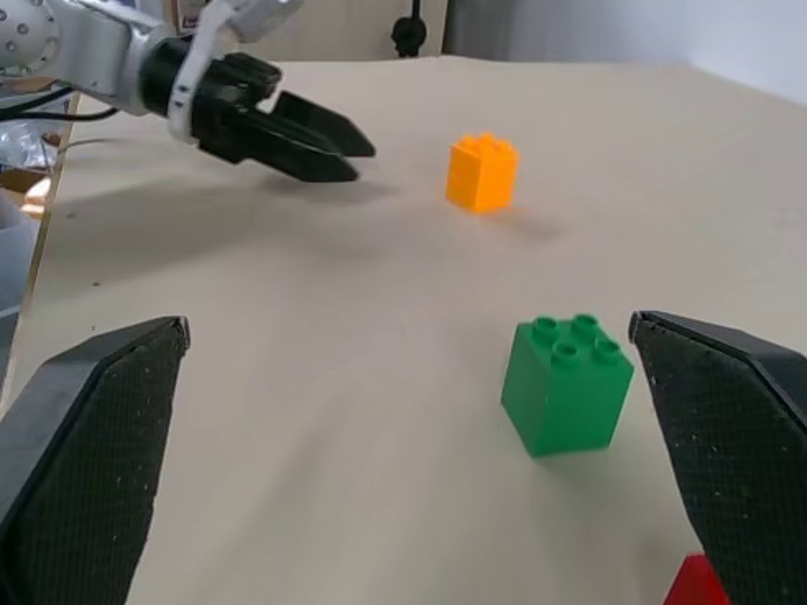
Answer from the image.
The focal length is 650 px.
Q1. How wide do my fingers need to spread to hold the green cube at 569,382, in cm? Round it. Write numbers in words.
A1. five centimetres

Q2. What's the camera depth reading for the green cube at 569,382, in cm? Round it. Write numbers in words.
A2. twenty-one centimetres

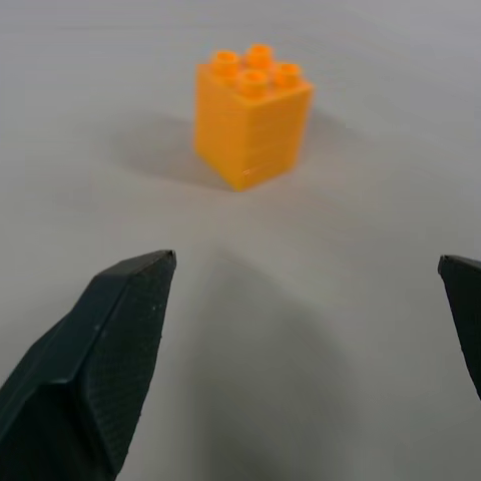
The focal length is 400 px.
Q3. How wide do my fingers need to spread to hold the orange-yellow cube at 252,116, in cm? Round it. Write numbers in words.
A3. four centimetres

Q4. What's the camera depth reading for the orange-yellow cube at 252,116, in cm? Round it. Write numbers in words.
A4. fourteen centimetres

